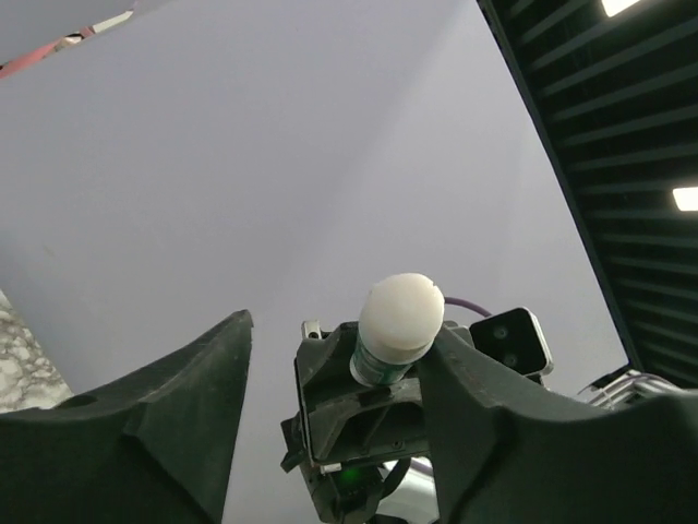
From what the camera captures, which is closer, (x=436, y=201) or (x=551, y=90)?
(x=436, y=201)

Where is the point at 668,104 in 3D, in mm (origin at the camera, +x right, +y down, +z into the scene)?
(1525, -787, 2043)

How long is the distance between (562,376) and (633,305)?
2.60 metres

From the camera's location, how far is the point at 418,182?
2.550 ft

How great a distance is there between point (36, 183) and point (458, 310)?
76.4cm

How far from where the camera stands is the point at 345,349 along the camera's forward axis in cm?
16.8

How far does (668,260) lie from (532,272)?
2.24m

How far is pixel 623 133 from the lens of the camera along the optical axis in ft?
7.72

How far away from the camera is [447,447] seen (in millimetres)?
103

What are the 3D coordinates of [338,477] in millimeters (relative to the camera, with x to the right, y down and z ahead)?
(-10, 152, 308)

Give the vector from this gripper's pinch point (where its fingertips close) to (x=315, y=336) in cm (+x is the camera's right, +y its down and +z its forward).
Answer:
(-1.4, 2.0, 9.0)

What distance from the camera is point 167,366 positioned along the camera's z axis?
0.10 meters

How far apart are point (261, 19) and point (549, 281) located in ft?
2.32

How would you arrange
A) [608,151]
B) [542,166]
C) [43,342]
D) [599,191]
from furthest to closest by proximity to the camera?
[599,191] → [608,151] → [542,166] → [43,342]

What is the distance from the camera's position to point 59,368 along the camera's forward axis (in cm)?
71.3

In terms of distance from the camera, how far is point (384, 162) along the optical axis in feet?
2.51

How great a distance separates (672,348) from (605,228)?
3.017 ft

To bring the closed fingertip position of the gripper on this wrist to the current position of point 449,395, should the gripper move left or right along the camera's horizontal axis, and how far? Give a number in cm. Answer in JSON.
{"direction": "right", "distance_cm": 2.9}

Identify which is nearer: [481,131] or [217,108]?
[217,108]

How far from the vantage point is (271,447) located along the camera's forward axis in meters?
0.80

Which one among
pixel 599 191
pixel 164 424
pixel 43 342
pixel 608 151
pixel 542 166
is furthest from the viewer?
pixel 599 191

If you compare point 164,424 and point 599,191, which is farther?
point 599,191

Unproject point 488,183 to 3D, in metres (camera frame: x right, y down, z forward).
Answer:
(0.251, -0.155, 0.792)

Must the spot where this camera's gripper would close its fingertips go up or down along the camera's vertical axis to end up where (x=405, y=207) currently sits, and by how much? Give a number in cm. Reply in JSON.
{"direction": "up", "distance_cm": 12.7}

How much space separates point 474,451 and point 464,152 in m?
0.76

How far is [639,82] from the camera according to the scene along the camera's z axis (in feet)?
6.86

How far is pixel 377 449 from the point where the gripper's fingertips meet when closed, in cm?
9.2
